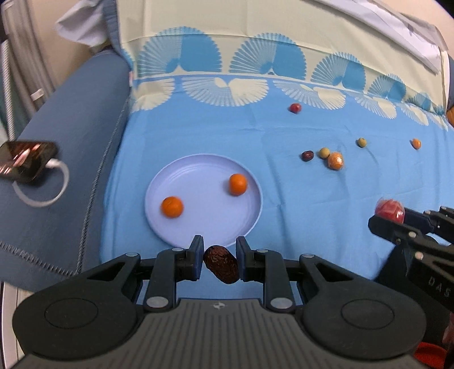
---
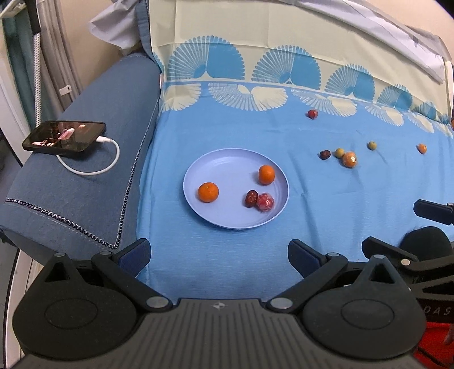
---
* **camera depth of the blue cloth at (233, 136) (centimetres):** 52.5
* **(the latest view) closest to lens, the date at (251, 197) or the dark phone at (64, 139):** dark phone
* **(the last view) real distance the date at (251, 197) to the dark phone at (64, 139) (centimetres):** 32.9
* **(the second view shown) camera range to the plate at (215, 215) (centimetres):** 36.7
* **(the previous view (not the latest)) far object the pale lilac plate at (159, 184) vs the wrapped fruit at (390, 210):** pale lilac plate
